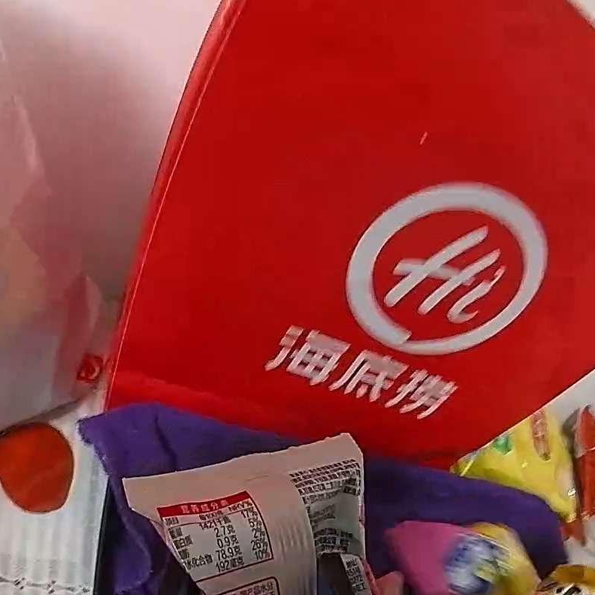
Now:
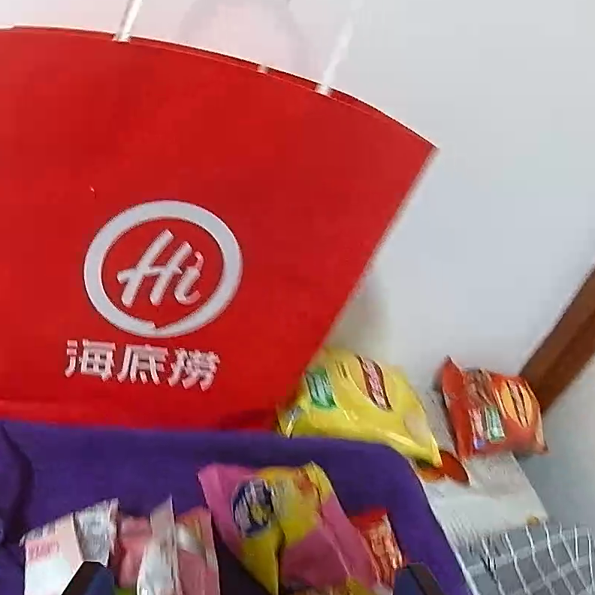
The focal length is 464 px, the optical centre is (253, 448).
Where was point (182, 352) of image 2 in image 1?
[421, 374]
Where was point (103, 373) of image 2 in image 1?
[315, 375]
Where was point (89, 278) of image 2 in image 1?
[357, 258]
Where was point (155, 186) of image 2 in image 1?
[497, 169]
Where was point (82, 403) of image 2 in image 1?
[266, 405]
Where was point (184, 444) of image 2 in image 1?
[370, 473]
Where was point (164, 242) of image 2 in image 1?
[472, 242]
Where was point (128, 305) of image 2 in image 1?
[389, 305]
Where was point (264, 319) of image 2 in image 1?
[521, 361]
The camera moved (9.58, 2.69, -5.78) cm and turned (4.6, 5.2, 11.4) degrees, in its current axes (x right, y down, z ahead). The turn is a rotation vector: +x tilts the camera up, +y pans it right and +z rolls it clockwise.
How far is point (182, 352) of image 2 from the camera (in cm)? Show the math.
In image 1: (421, 374)
Lens distortion: too large to triangulate
Depth by eye ~ 27.4 cm
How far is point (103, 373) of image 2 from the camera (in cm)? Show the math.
In image 1: (315, 375)
Lens distortion: too large to triangulate
Depth by eye ~ 27.1 cm
